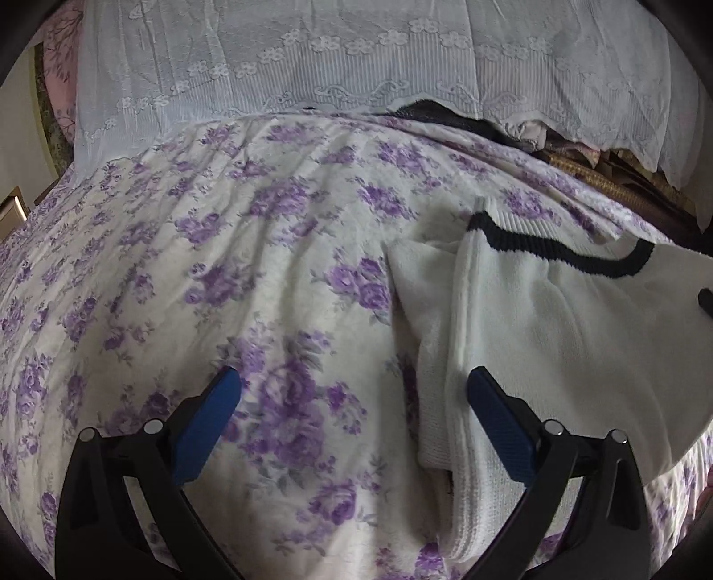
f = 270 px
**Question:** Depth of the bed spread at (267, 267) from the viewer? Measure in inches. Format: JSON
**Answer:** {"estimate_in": 6}

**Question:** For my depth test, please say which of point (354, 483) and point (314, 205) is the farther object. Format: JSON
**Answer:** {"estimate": "point (314, 205)"}

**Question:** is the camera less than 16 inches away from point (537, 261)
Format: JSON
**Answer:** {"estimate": true}

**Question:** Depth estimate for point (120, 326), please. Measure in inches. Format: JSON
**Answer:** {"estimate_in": 5}

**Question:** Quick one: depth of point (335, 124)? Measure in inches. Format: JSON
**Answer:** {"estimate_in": 13}

